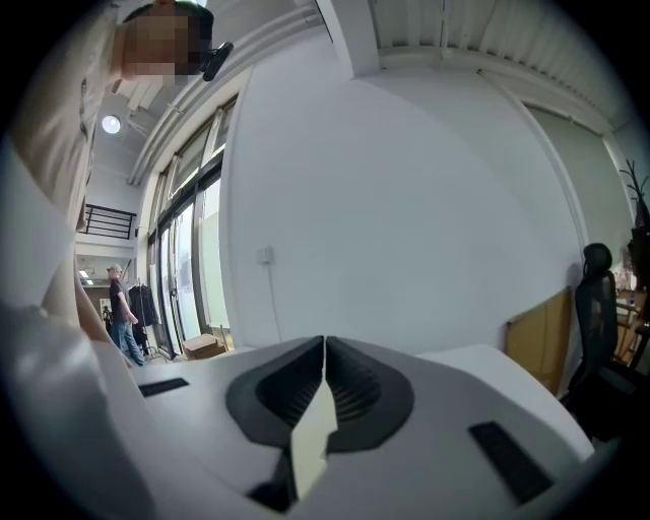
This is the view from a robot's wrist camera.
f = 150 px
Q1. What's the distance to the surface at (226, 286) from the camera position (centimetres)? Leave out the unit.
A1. 84.3

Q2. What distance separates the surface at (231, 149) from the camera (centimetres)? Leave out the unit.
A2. 96.9

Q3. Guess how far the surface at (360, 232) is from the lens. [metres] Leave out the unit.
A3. 0.631

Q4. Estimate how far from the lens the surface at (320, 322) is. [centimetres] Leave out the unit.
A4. 65.9

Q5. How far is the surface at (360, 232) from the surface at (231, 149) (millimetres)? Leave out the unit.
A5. 1235

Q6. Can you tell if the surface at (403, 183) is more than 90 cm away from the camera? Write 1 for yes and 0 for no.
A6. 0

